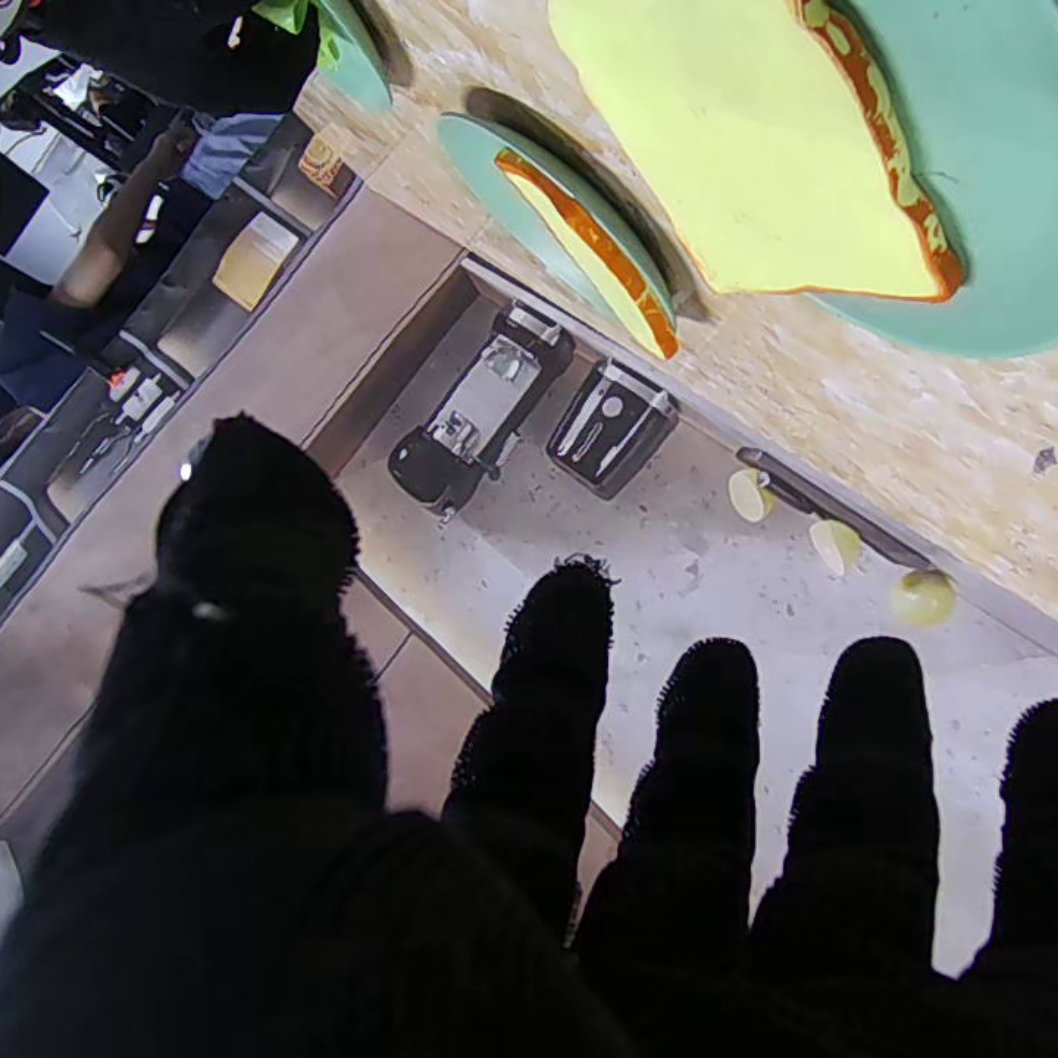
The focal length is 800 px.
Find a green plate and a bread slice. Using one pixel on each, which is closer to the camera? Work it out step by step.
Green plate: pixel (1002, 93), depth ≈ 16.2 cm
Bread slice: pixel (623, 288), depth ≈ 43.1 cm
Comparison: 16.2 < 43.1
Answer: green plate
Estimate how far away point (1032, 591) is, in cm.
48.5
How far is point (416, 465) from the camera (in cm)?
78.2
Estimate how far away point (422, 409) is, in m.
0.801
